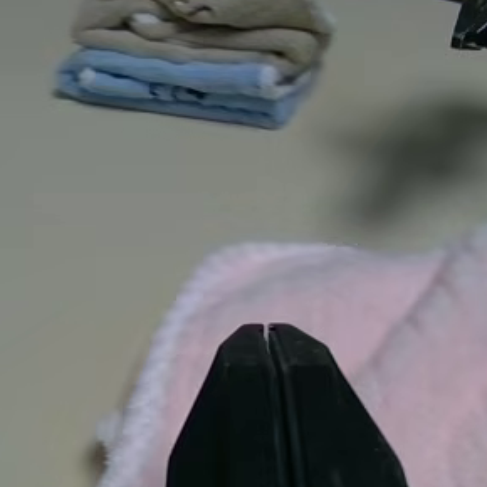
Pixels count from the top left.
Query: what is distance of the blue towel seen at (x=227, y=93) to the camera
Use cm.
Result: 42.8 cm
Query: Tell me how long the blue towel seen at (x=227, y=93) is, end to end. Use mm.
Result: 167 mm
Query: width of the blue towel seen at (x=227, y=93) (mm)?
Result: 34 mm
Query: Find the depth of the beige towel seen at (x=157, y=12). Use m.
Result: 0.443 m
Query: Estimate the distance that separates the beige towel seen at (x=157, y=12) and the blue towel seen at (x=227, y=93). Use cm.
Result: 7.7 cm
